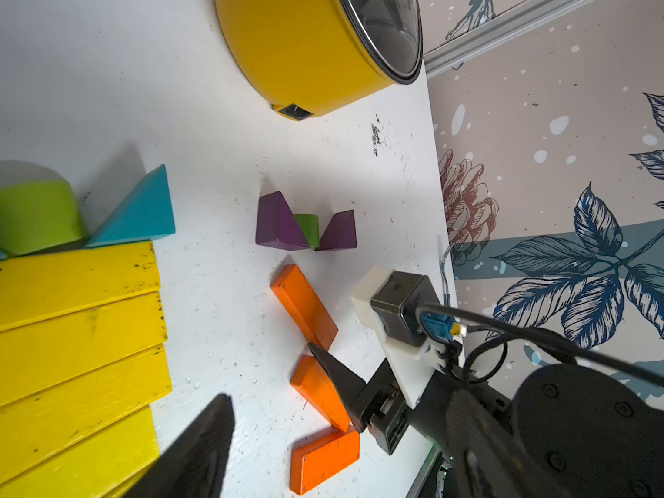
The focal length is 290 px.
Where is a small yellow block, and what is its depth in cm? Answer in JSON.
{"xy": [108, 395], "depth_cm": 15.7}
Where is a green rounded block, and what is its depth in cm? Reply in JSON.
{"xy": [30, 214], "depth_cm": 14.0}
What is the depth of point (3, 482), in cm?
12.6
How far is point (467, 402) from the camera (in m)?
0.086
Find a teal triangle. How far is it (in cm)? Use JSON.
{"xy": [140, 219], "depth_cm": 16.5}
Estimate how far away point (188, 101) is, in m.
0.225
